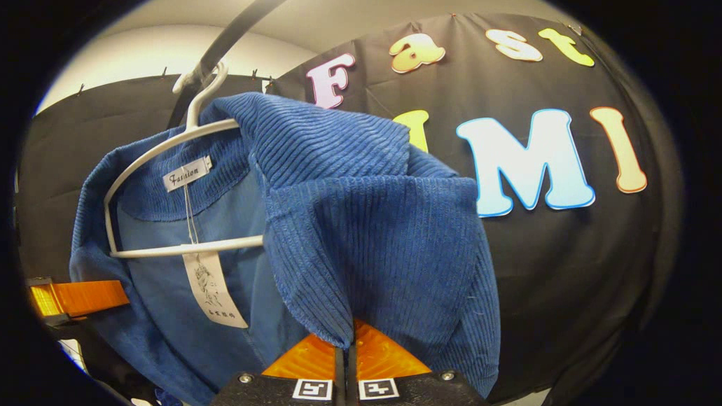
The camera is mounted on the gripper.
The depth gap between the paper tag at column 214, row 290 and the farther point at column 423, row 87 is 59.8 centimeters.
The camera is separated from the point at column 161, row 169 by 14.6 centimeters.
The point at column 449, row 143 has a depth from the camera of 71.3 centimeters.
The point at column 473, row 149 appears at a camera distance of 65.2 centimeters.
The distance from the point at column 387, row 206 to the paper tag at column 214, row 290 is 15.9 centimeters.
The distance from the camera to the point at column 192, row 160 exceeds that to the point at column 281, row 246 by 4.7 centimeters.
